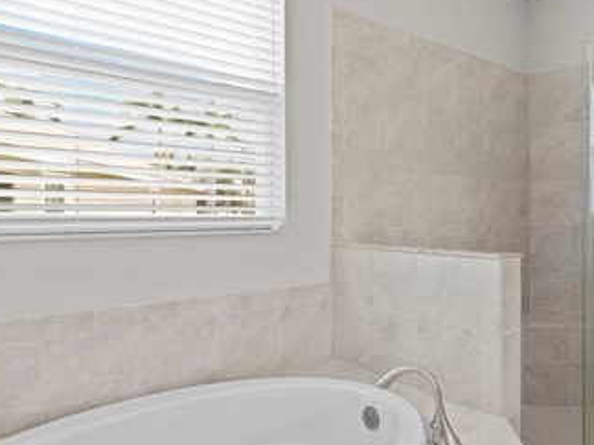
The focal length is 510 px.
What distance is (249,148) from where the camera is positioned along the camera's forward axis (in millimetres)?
2066

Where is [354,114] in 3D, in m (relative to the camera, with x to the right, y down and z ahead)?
(0.27, -0.49, 2.32)

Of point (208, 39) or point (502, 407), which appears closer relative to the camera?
point (502, 407)

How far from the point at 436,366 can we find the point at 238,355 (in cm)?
75

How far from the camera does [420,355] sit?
191 centimetres

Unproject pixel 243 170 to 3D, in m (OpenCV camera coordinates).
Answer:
(-0.20, -0.21, 2.05)

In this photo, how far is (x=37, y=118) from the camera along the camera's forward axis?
1.63 m

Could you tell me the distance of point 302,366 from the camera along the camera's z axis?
2170 millimetres

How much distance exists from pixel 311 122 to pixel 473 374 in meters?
1.20

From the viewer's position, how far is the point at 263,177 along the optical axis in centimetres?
211

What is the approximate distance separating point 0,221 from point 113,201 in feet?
1.03

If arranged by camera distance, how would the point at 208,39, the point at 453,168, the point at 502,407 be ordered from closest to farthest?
the point at 502,407 < the point at 208,39 < the point at 453,168

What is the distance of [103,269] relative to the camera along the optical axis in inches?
68.7

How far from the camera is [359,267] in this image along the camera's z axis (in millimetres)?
2157

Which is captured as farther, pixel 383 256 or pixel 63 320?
pixel 383 256

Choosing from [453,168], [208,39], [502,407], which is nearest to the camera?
[502,407]

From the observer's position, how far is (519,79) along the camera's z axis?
10.4 feet

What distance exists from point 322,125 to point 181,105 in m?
0.62

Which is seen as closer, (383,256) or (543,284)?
(383,256)

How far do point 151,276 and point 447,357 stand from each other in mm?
1083

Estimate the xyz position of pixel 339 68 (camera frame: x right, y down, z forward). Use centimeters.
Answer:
(20, -69, 227)

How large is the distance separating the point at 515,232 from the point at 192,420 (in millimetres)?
2299

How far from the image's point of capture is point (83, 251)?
1.71m
